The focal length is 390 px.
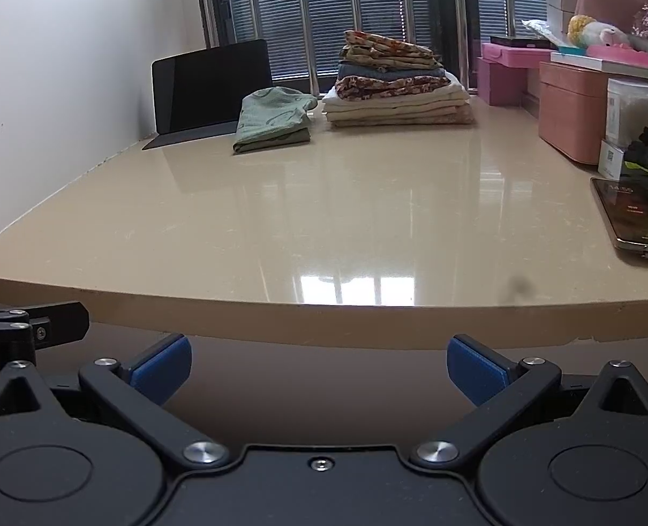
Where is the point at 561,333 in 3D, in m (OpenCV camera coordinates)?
(0.178, 0.056, 0.257)

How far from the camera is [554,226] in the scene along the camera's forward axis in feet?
1.106

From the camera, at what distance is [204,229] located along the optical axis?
1.352ft

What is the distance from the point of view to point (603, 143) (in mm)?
405

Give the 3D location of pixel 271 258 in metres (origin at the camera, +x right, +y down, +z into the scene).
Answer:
(-0.046, -0.004, 0.348)

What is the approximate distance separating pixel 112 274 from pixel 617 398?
1.303 feet

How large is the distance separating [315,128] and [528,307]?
559 millimetres

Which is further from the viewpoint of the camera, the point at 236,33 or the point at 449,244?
the point at 236,33

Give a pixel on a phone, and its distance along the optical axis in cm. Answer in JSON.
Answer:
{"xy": [634, 218], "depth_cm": 30.2}

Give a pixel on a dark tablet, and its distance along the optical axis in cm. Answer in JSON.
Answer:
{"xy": [211, 86], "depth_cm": 84.2}

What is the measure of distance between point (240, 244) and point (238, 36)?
33.97 inches

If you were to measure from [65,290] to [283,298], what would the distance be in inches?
9.29

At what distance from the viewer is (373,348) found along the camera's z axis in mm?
292

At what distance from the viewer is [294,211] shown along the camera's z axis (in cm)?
42.5

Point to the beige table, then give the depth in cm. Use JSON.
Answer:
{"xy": [353, 223], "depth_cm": 38.5}

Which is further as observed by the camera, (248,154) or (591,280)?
(248,154)

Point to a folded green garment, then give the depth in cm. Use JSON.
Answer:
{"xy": [274, 120], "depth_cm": 66.7}

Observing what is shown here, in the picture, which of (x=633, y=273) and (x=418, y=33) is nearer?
(x=633, y=273)

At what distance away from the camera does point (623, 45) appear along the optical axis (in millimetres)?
368

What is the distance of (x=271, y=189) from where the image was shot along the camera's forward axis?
48.5 cm

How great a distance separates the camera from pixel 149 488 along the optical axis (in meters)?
0.045
